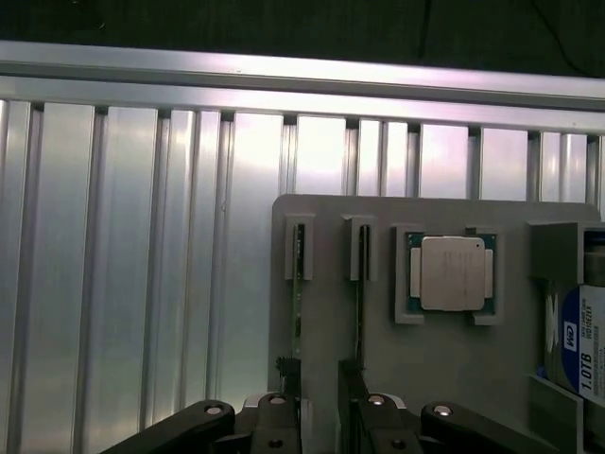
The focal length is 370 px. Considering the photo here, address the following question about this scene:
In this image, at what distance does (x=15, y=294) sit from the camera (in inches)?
8.91

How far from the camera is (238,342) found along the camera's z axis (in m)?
0.228

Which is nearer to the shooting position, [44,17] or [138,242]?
[138,242]

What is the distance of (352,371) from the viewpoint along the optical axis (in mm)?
132

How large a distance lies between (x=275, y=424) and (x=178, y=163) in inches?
7.17

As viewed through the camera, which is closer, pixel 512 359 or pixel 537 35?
pixel 512 359

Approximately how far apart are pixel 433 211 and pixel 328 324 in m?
0.095

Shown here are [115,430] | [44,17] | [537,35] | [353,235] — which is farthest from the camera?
[537,35]

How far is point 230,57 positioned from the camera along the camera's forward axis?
0.236m

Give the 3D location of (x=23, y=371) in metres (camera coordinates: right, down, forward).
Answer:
(-0.170, 0.085, 0.225)

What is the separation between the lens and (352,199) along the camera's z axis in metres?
0.229

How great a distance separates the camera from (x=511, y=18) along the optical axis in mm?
1138

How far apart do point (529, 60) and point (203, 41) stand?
0.990 metres

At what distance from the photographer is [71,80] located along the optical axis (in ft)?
0.764

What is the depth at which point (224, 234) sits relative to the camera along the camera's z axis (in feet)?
0.762

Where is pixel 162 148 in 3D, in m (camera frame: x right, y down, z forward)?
(-0.088, -0.052, 0.235)

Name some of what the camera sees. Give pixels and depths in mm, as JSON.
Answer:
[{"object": "grey holder plate", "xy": [444, 370], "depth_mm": 225}, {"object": "desk", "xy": [133, 246], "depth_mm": 229}, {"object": "ram", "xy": [298, 285], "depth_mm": 207}]

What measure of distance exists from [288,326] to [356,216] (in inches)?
3.08
